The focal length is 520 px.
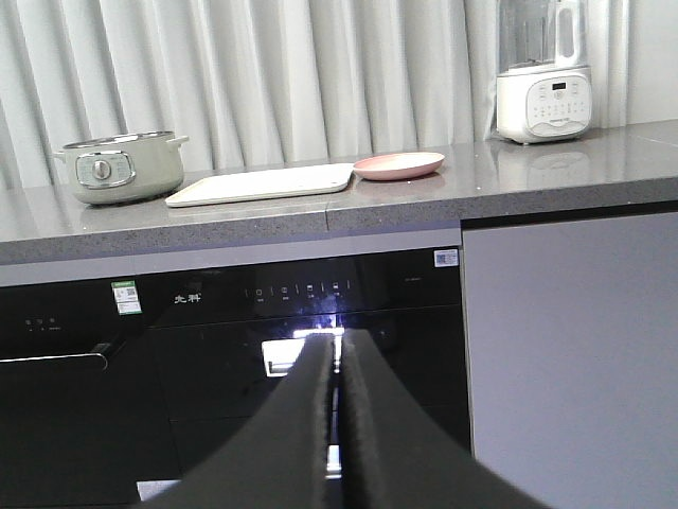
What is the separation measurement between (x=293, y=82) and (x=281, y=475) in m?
1.468

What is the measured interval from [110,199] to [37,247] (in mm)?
207

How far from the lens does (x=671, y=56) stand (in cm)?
135.9

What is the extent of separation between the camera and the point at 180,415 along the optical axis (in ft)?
3.470

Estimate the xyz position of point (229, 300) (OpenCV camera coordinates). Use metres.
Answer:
(-0.202, 0.115, 0.975)

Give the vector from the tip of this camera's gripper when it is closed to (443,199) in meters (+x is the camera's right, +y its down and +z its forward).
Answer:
(0.174, -0.094, 0.753)

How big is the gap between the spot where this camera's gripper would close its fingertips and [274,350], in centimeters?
90.8

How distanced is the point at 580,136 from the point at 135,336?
1134mm

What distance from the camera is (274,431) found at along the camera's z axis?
7.6cm

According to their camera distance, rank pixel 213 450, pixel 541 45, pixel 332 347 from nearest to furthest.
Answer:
pixel 332 347, pixel 213 450, pixel 541 45

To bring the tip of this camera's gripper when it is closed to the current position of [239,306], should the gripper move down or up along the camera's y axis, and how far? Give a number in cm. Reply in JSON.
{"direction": "down", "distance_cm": 9.7}

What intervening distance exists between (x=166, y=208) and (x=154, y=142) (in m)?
0.174

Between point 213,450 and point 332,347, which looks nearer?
point 332,347

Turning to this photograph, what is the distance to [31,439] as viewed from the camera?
1094 mm

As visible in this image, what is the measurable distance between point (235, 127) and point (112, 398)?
2.640 ft

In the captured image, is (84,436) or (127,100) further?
(127,100)

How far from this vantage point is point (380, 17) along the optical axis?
1406mm

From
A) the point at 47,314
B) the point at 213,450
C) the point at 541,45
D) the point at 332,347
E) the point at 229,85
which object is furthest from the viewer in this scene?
the point at 229,85

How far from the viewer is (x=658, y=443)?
99.7 cm

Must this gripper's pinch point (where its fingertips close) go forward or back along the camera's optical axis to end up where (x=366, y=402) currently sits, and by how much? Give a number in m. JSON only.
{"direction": "back", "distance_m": 0.035}

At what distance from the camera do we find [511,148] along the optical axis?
1.274 m

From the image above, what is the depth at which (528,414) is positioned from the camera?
3.275ft

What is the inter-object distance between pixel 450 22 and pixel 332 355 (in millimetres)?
1433

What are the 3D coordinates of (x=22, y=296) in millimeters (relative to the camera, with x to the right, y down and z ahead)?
(-596, 109, 999)

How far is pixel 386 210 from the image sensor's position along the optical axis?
88.6cm

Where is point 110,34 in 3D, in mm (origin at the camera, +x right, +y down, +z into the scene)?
(-626, -562, 1454)

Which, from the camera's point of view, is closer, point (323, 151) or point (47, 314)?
point (47, 314)
